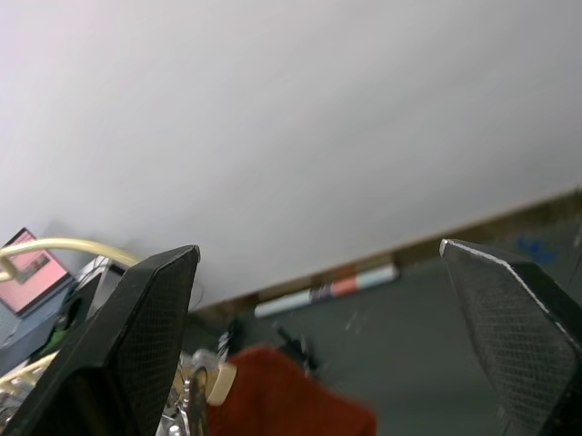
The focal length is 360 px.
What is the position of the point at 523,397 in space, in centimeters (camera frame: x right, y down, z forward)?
(4.6, 3.6, 7.0)

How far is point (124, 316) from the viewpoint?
0.212ft

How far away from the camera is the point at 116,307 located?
0.220ft

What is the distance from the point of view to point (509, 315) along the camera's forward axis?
73mm

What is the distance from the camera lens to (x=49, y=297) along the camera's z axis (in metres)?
1.16

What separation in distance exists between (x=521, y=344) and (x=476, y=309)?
0.062 ft

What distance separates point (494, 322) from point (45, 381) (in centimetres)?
8.8

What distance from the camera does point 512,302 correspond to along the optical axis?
7.2cm

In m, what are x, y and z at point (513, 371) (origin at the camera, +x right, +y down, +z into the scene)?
(0.046, 0.032, 0.073)

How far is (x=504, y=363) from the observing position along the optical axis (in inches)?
3.00

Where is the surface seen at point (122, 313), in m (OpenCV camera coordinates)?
(-0.031, 0.018, 0.065)

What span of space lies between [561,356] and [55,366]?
3.32 inches

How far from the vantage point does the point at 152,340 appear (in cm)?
7.1

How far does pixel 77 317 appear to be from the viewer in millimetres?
981

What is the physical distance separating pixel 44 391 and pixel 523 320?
0.09 m

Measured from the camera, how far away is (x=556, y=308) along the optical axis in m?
0.06
